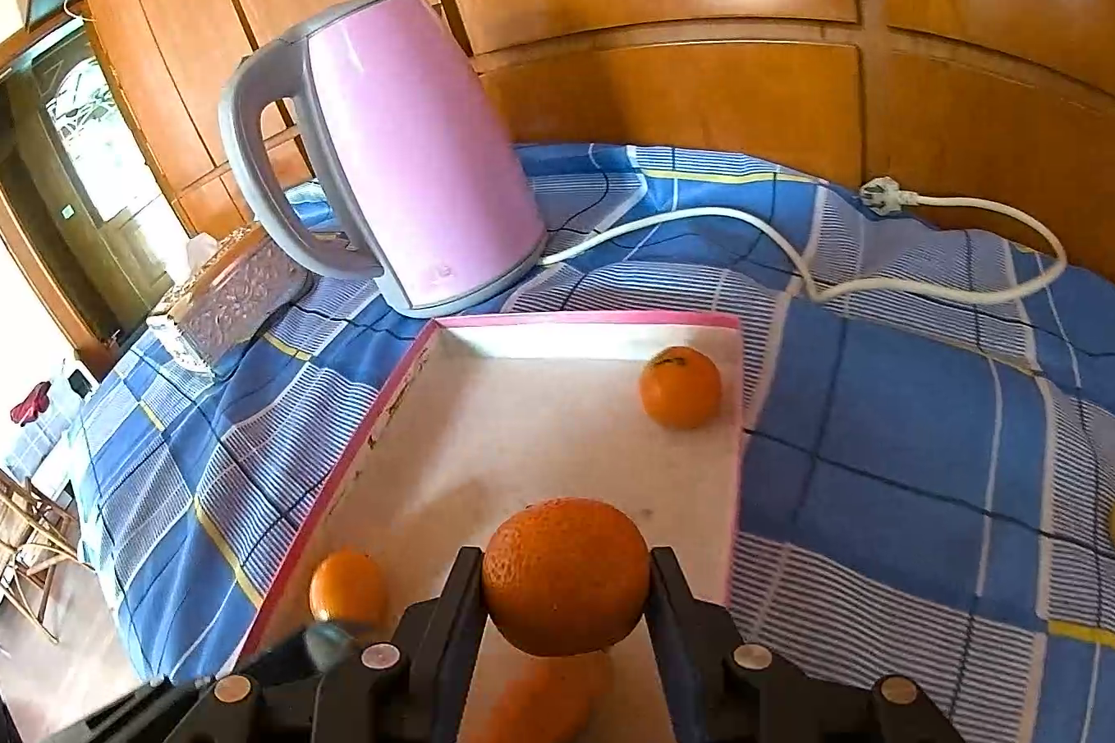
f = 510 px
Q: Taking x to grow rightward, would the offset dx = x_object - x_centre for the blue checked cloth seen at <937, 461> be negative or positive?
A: positive
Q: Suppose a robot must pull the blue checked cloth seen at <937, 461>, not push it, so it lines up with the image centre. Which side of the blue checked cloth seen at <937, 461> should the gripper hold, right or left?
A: left
